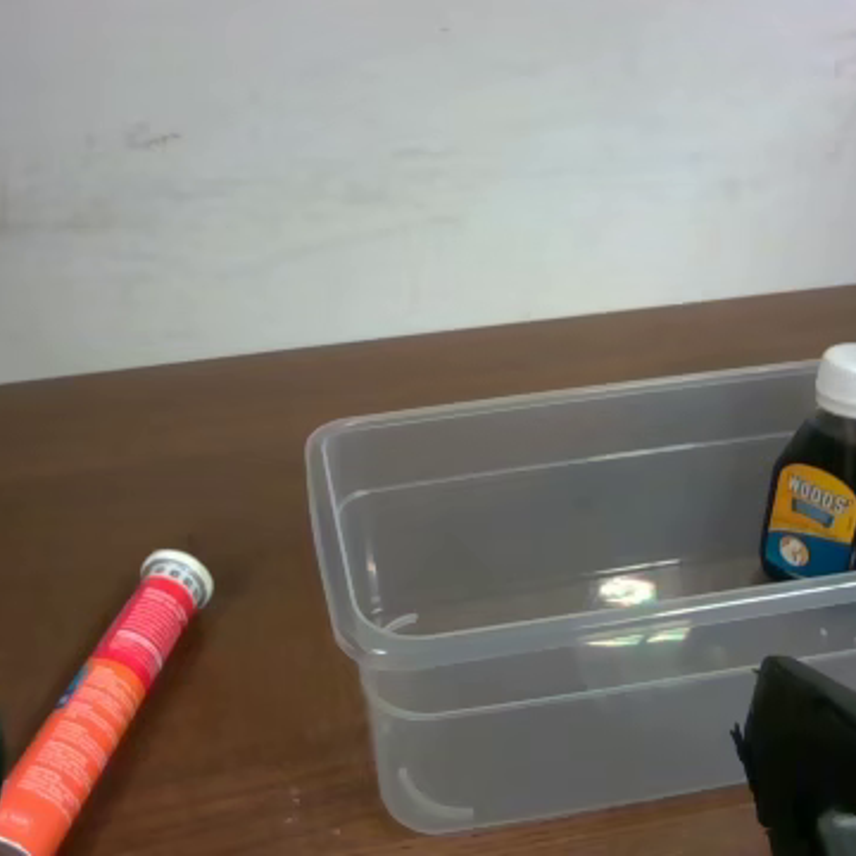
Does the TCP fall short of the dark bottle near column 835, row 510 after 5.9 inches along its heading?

Yep

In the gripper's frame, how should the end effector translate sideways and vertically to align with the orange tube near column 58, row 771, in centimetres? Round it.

left 11, down 15

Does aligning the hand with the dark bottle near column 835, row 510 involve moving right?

Yep

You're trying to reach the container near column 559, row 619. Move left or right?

right

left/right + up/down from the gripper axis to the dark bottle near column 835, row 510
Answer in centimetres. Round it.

right 19, down 10

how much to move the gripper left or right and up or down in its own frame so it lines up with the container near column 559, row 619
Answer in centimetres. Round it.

right 5, down 7

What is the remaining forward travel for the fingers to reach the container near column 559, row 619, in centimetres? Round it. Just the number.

10

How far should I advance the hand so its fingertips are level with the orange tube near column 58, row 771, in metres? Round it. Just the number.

0.11

